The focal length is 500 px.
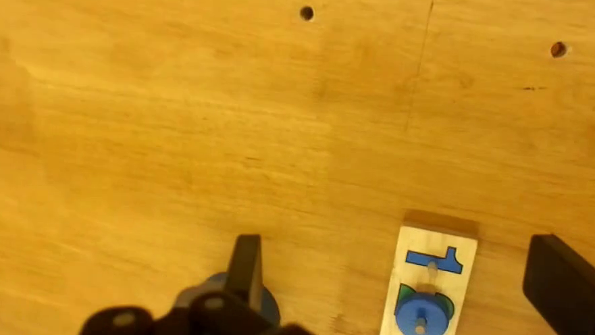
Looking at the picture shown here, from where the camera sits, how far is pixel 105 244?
17.39 inches

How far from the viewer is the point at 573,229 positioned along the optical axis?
32.4 centimetres

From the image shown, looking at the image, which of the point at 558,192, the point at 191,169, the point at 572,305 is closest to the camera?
the point at 572,305

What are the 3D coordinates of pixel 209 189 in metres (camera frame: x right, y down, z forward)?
(-0.070, 0.018, 0.397)

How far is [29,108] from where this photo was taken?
42.5 cm

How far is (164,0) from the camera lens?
14.47 inches

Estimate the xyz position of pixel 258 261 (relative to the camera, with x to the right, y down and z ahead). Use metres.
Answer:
(-0.011, 0.027, 0.142)

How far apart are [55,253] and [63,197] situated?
2.36 inches

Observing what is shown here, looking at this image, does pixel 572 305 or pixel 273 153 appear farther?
pixel 273 153

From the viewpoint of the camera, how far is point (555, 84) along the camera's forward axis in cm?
30.6

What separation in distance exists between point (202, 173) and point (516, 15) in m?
0.246

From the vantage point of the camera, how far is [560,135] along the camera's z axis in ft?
1.023

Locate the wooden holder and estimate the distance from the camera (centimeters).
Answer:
[421,278], 35.2 centimeters

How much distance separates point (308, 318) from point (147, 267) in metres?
0.150

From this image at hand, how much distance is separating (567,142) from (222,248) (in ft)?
0.870

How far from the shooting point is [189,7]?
363 mm

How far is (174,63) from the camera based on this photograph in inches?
14.88

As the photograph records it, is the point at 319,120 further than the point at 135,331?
Yes
